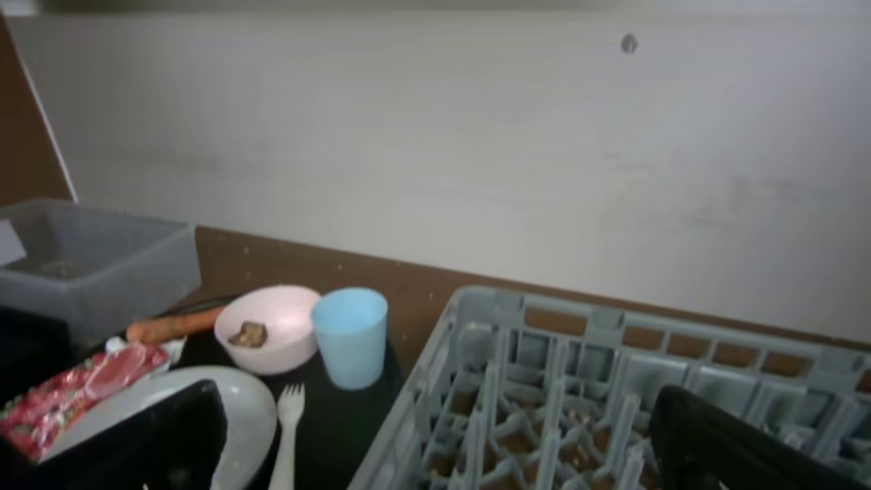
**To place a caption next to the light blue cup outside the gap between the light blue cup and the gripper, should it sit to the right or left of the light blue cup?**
left

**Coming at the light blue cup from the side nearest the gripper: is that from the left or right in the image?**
right

